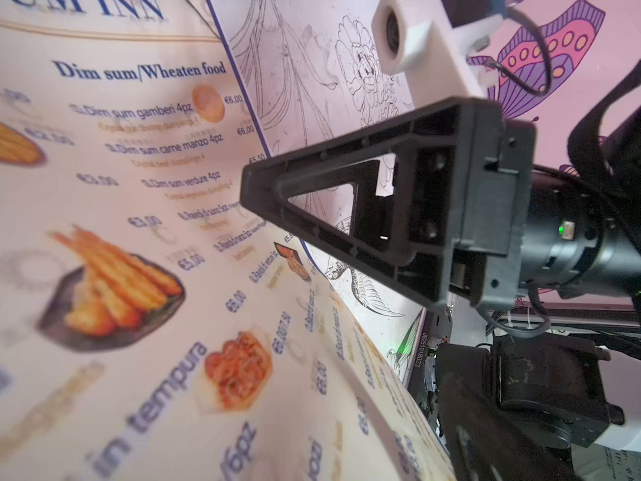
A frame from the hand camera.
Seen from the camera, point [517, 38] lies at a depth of 36.2 centimetres.
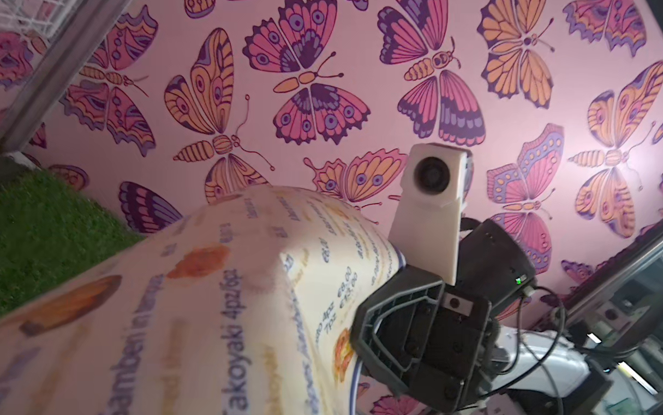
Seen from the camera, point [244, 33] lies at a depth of 62.9 centimetres.
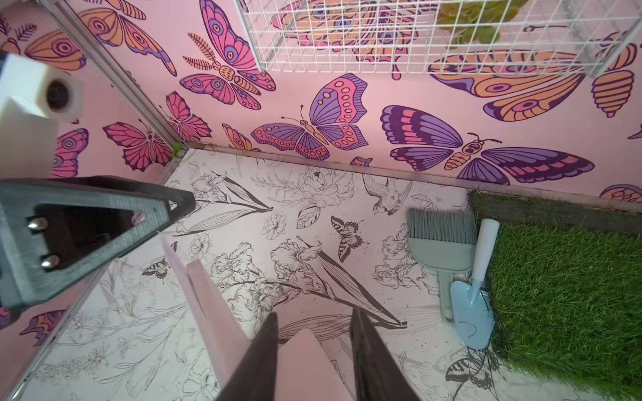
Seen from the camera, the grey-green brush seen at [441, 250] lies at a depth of 41.7 centimetres.
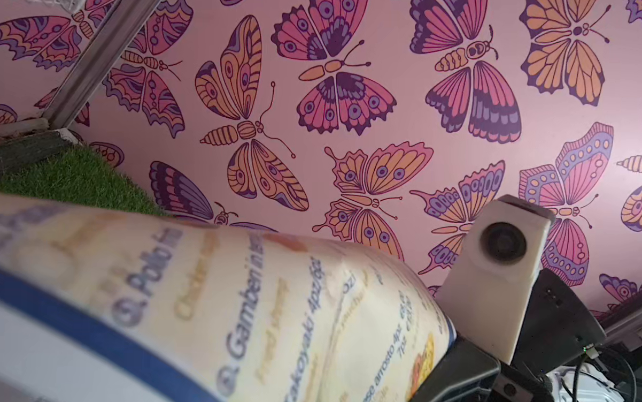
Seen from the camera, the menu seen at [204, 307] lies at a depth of 6.0 centimetres.
